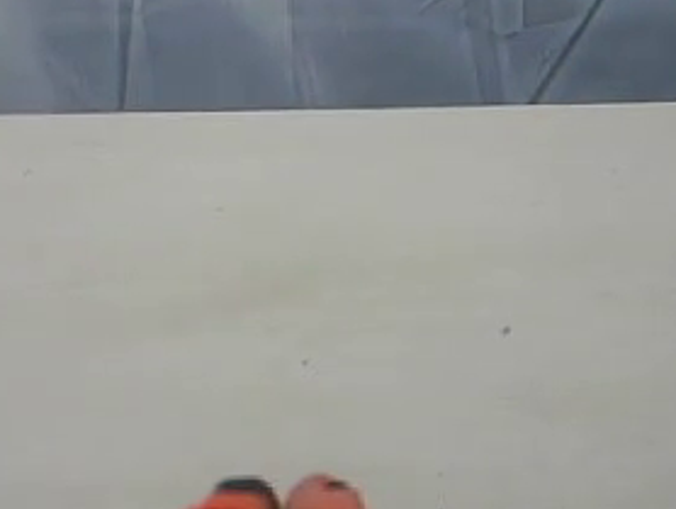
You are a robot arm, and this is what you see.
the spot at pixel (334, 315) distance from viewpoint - 51.7 cm
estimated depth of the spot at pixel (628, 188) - 61.9 cm
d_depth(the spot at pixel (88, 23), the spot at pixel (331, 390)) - 34.5 cm
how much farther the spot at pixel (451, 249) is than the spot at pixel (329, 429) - 11.7 cm
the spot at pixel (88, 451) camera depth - 43.8 cm
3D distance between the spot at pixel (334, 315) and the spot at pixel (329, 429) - 7.8 cm
